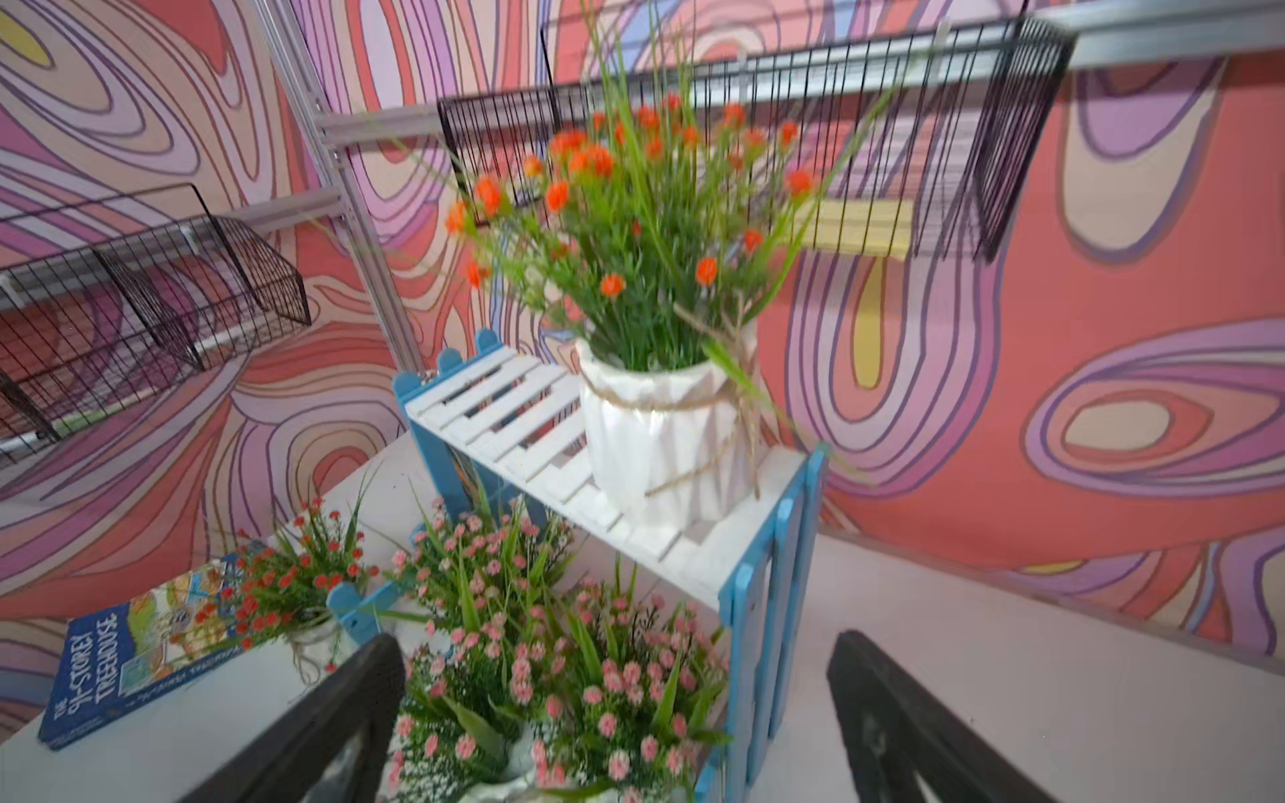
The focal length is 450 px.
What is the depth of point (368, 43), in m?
0.592
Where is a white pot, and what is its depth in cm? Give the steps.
Location: (649, 447)
Opposite edges: (586, 438), (739, 426)
Size in pixels = √((739 − 586)² + (438 − 426)²) = 153 px
Real size ≈ 7.3 cm
Distance from the camera = focal length × real size / size in pixels = 450 × 7.3 / 153 = 21.5 cm
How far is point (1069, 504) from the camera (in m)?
0.437
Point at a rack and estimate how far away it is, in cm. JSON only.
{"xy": [136, 310], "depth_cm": 51.5}
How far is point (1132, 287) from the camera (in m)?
0.346
